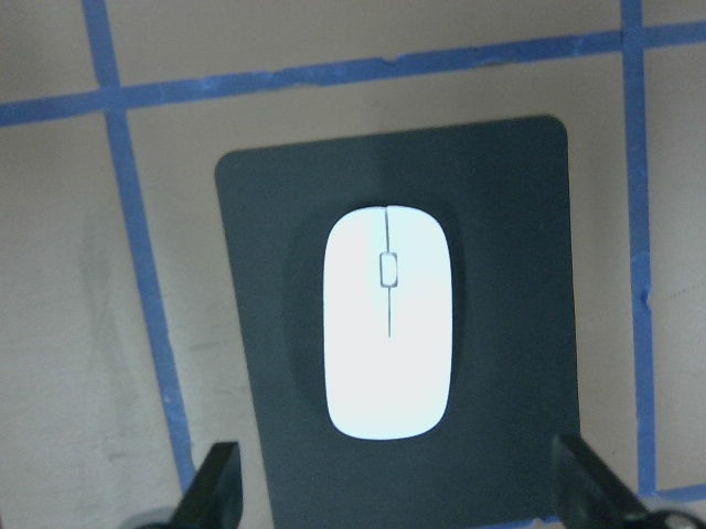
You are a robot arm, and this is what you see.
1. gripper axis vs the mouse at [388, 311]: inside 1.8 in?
yes
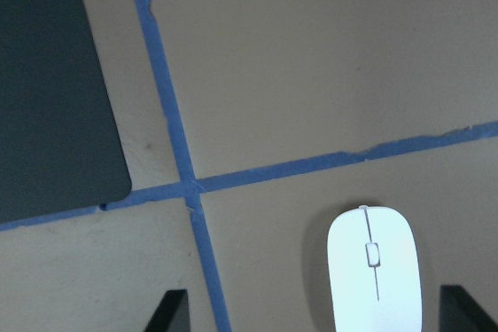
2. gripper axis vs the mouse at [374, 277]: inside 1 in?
no
